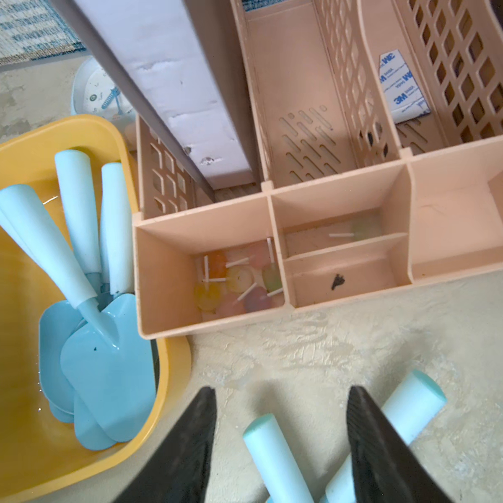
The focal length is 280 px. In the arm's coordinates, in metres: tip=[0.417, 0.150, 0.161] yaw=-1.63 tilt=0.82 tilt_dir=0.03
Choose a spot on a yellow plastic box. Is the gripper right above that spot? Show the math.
Yellow plastic box: pixel (7, 455)
Going straight down, the gripper lands at: (299, 381)
Offset right in the image: about -0.202 m
Offset up in the image: about -0.045 m
Image right, in the arm's axes = (cos(yaw), sin(yaw)) = (cos(-1.63), sin(-1.63)) = (-0.059, -0.998)
Image up, in the arm's axes = (-sin(yaw), cos(yaw)) = (0.998, -0.059)
Move = offset right * image right + offset up * image up = -0.202 * (-0.059, -0.998) + (-0.045) * (0.998, -0.059) = (-0.033, 0.204) m
Target = tip + move = (0.417, 0.150) + (-0.033, 0.204) = (0.384, 0.354) m
Length of the move = sqrt((-0.033)^2 + 0.204^2) = 0.207 m
Lined up (within 0.02 m)? 0.207 >= 0.02, so no
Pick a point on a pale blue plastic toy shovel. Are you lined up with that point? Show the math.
Pale blue plastic toy shovel: pixel (108, 367)
Going straight down, the gripper lands at: (299, 381)
Offset right in the image: about -0.145 m
Offset up in the image: about 0.008 m
Image right, in the arm's axes = (cos(yaw), sin(yaw)) = (cos(-1.63), sin(-1.63)) = (-0.059, -0.998)
Image up, in the arm's axes = (-sin(yaw), cos(yaw)) = (0.998, -0.059)
Move = offset right * image right + offset up * image up = -0.145 * (-0.059, -0.998) + 0.008 * (0.998, -0.059) = (0.017, 0.144) m
Target = tip + move = (0.417, 0.150) + (0.017, 0.144) = (0.434, 0.294) m
Length of the move = sqrt(0.017^2 + 0.144^2) = 0.145 m
Lined up (within 0.02 m)? 0.145 >= 0.02, so no
